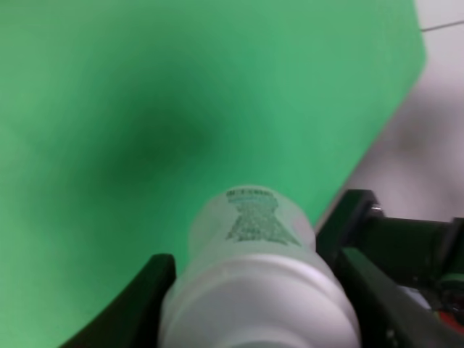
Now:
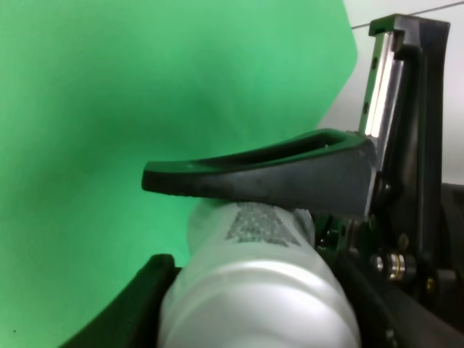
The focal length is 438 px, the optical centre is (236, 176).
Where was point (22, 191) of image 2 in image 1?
[104, 183]
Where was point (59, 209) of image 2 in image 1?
[135, 201]
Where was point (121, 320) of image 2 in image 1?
on the gripper
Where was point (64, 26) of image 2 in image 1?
[146, 31]
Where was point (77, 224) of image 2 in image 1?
[150, 215]
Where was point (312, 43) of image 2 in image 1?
[378, 45]
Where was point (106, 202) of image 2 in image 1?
[176, 196]
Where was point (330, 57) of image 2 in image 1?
[396, 59]
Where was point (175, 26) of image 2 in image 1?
[246, 30]
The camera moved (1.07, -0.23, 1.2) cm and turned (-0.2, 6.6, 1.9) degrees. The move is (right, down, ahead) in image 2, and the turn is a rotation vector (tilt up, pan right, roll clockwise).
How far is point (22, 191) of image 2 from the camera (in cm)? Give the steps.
Same point in image 1: (104, 183)
Lens distortion: small
Without the rotation = (104, 183) rotated by (0.2, -6.6, -1.9) degrees = (47, 187)
Parallax in x = 47 − 22 = 25 px
Pixels from centre = 47 − 236 = -189 px
Depth = (focal length × move right − pixels from centre × move ahead) / parallax = (438 × 1.07 − (-189) × 1.2) / 25 = (468.66 − (-226.8)) / 25 = 695.46 / 25 = 27.8 cm
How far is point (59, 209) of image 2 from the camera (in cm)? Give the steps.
Same point in image 1: (135, 201)
Lens distortion: small
Without the rotation = (135, 201) rotated by (0.2, -6.6, -1.9) degrees = (81, 205)
Parallax in x = 81 − 59 = 22 px
Pixels from centre = 81 − 236 = -155 px
Depth = (focal length × move right − pixels from centre × move ahead) / parallax = (438 × 1.07 − (-155) × 1.2) / 22 = (468.66 − (-186)) / 22 = 654.66 / 22 = 29.8 cm
